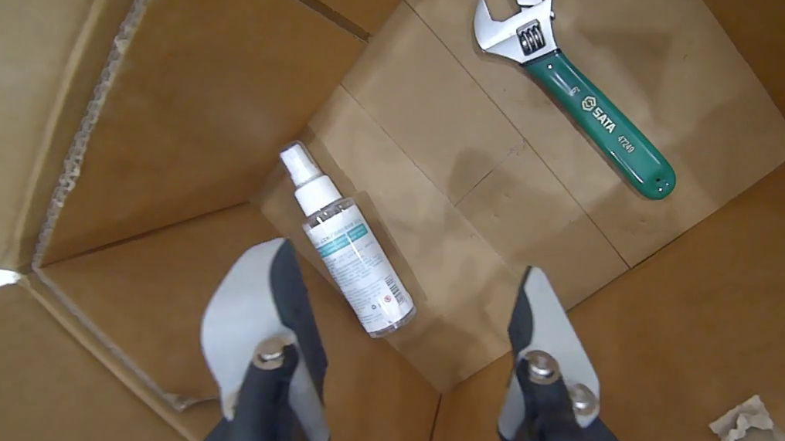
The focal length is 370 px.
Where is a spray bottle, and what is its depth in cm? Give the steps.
Position in the image: (344, 248)
Endpoints: (288, 147), (397, 329)
Size in pixels = sqrt((397 - 288)**2 + (329 - 147)**2) = 212 px
Physical size ~ 14.0 cm
Depth = focal length * physical size / size in pixels = 370 * 14.0 / 212 = 24.4 cm
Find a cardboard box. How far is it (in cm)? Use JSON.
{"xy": [87, 53], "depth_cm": 10.4}
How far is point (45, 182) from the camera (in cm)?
12.8
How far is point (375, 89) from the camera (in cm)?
23.7
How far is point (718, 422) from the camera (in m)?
0.120
